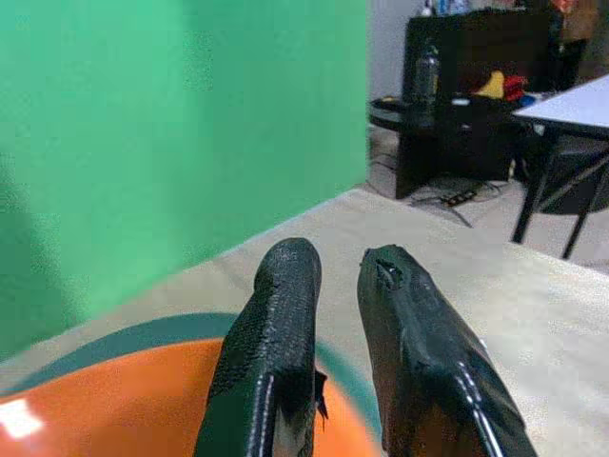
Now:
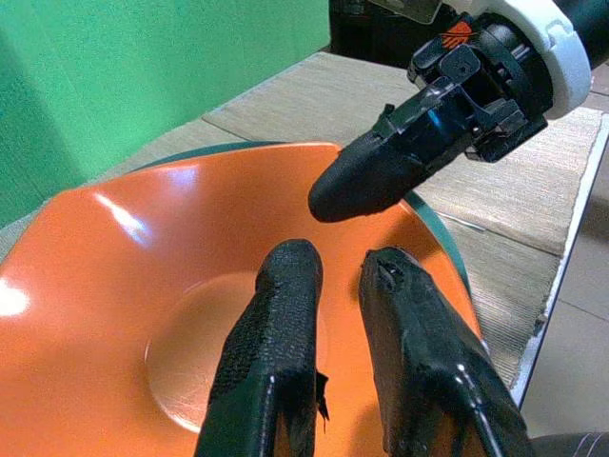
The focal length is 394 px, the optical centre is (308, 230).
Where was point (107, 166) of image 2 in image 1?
[107, 305]
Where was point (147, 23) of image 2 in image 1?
[167, 176]
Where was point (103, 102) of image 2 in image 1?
[111, 247]
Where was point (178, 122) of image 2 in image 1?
[190, 261]
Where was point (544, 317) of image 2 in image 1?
out of view
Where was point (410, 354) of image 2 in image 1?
on the gripper
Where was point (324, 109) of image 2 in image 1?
[342, 257]
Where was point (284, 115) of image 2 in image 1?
hidden
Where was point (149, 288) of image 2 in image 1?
out of view
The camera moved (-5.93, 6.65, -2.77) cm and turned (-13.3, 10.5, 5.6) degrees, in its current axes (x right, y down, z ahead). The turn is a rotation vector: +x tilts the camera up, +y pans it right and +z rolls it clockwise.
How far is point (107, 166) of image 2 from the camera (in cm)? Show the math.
Match in image 1: (107, 305)
Lens distortion: small
Without the rotation = (107, 305) rotated by (13.3, -10.5, -5.6) degrees = (17, 241)
Shift in x = 17 − 107 = -90 px
Pixels from centre = 17 − 308 = -291 px
Depth = (focal length × move right − pixels from centre × move ahead) ÷ shift = (394 × (-5.93) − (-291) × (-2.77)) ÷ (-90) = (-2336.42 − 806.07) ÷ (-90) = -3142.49 ÷ (-90) = 34.9 cm
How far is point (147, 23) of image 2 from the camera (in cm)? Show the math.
Match in image 1: (167, 176)
Lens distortion: small
Without the rotation = (167, 176) rotated by (13.3, -10.5, -5.6) degrees = (56, 88)
Shift in x = 56 − 147 = -91 px
Pixels from centre = 56 − 308 = -252 px
Depth = (focal length × move right − pixels from centre × move ahead) ÷ shift = (394 × (-5.93) − (-252) × (-2.77)) ÷ (-91) = (-2336.42 − 698.04) ÷ (-91) = -3034.46 ÷ (-91) = 33.3 cm
